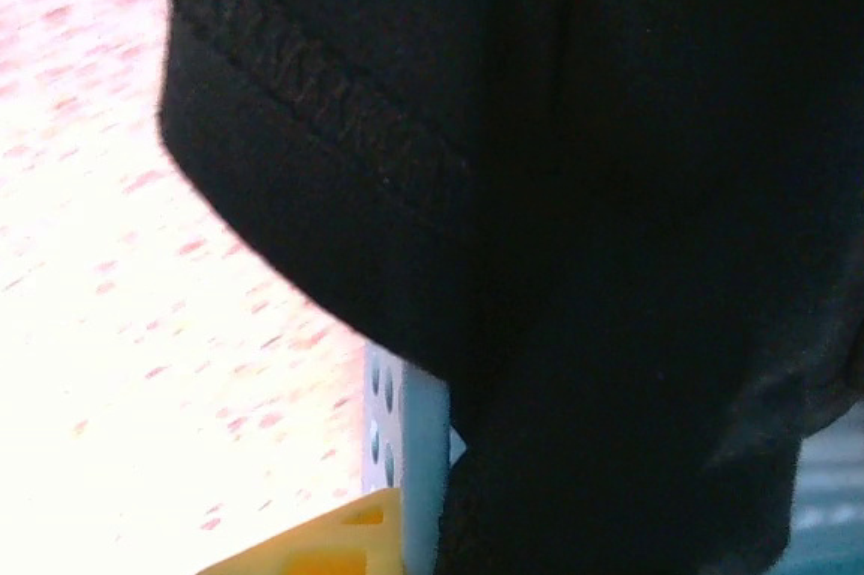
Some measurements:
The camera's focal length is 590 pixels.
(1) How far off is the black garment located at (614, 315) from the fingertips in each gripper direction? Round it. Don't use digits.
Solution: Right two centimetres; up five centimetres; back two centimetres
